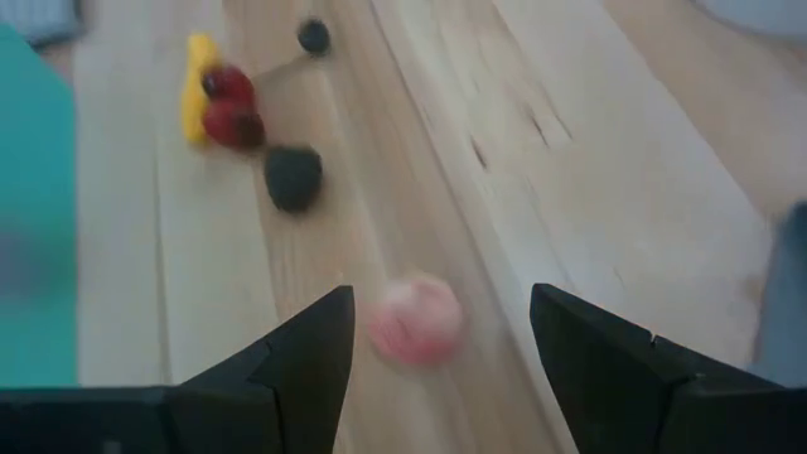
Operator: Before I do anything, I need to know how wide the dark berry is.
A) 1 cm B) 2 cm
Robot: B
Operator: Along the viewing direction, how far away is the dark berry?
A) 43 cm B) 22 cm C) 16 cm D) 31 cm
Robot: C
